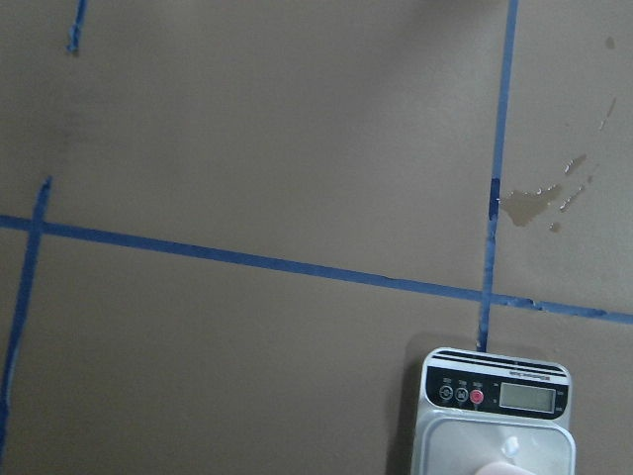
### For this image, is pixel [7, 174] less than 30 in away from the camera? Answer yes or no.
yes

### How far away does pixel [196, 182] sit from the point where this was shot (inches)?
The camera sees pixel [196, 182] at a depth of 15.8 in.

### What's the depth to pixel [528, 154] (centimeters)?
The camera sees pixel [528, 154] at a depth of 46.1 cm.

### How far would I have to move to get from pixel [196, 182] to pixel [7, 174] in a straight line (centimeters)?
From pixel [196, 182] to pixel [7, 174] it is 15.1 cm.

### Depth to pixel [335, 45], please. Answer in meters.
From where the picture was taken, pixel [335, 45] is about 0.433 m away.

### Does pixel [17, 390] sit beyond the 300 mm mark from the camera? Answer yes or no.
yes

